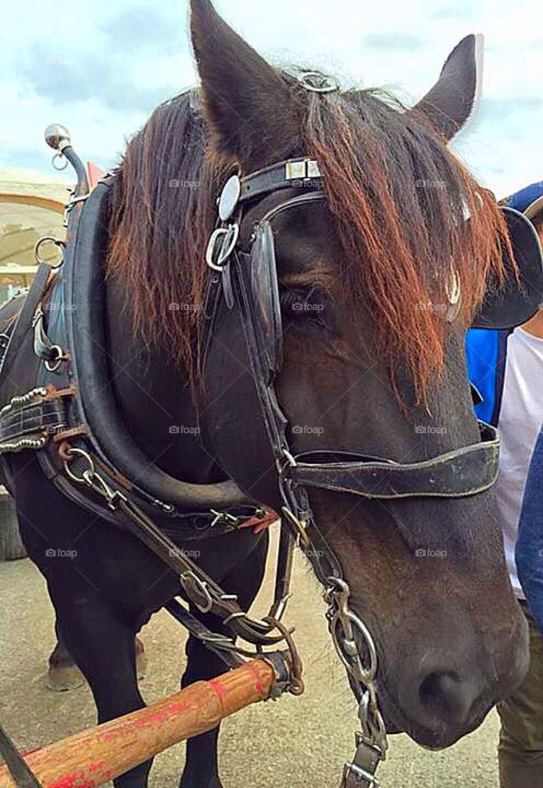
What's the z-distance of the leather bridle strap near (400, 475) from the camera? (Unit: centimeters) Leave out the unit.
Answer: 109.3
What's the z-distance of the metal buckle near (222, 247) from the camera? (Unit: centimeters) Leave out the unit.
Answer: 121.1
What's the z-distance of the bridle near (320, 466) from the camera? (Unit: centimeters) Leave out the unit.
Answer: 112.5
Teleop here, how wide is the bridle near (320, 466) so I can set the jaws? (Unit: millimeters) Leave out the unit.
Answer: 225
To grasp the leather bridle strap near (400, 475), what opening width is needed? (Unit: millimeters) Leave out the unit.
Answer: 35
